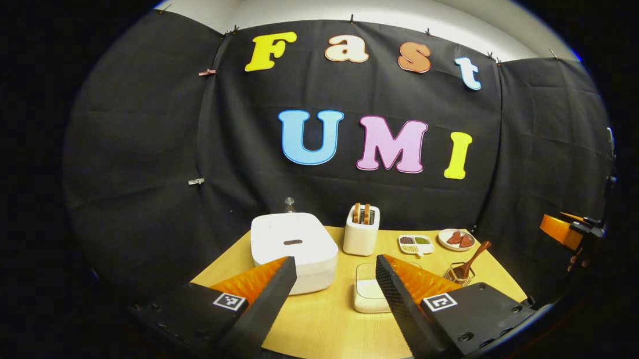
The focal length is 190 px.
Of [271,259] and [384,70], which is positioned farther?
[384,70]

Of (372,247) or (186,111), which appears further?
(186,111)

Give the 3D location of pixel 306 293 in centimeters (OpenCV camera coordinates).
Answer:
(-5.0, 41.2, 48.8)

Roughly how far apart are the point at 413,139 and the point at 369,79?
424mm

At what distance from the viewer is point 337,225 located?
3.353 ft

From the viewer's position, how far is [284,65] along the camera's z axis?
0.838 meters

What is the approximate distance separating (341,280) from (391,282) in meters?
0.556

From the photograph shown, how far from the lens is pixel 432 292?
7.3 centimetres

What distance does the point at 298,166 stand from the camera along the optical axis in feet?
3.187

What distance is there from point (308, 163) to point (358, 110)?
1.326 feet

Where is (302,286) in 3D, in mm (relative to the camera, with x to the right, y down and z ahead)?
(-54, 341, 442)

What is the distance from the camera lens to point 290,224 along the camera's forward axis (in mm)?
598

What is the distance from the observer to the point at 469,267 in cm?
37.2

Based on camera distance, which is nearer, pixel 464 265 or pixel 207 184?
pixel 464 265

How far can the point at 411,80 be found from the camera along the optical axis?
2.484 ft

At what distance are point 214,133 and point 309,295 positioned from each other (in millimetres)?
1033

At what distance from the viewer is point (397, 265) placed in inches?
4.68
